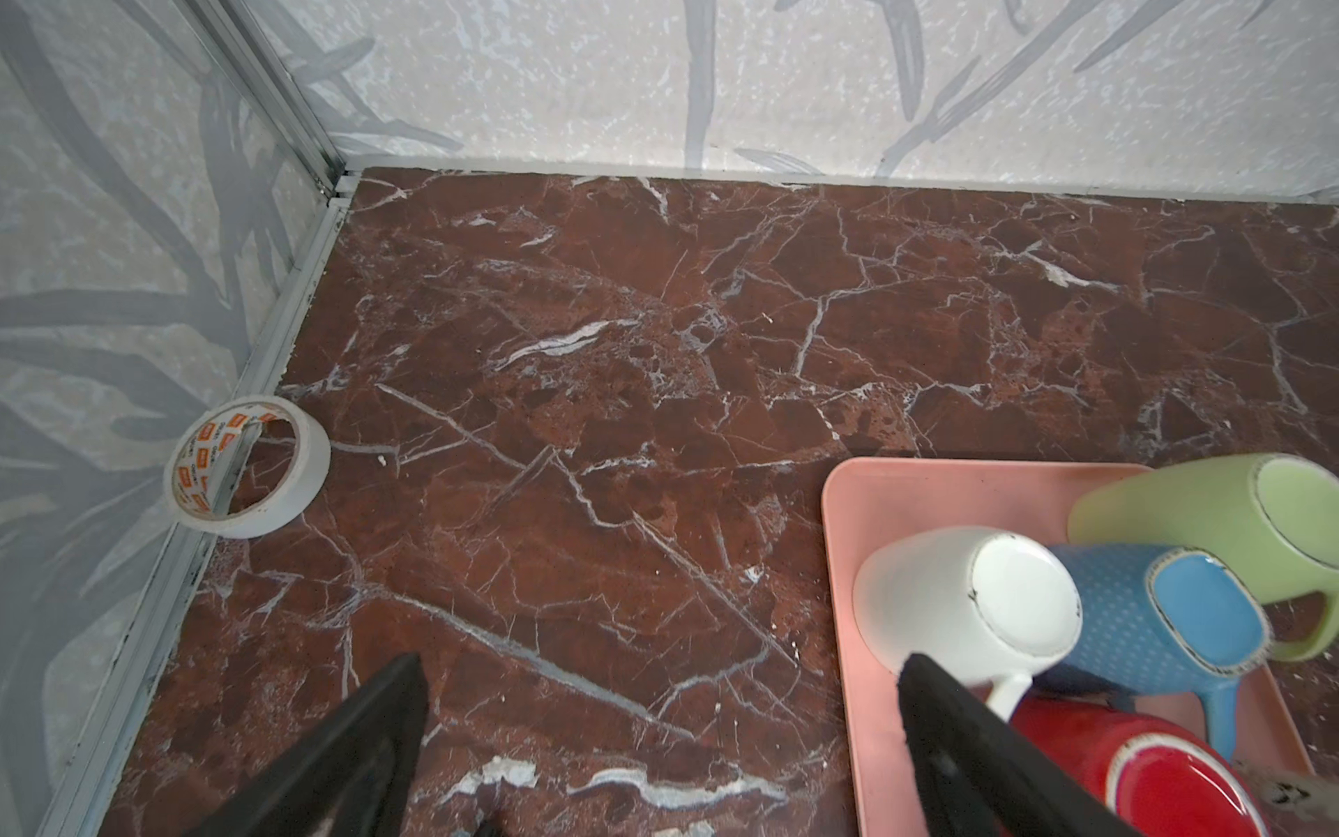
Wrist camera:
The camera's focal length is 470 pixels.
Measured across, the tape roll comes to 3.8 inches.
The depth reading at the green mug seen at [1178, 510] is 10.7 inches.
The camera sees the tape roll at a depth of 13.1 inches.
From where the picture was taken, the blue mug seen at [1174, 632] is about 8.4 inches away.
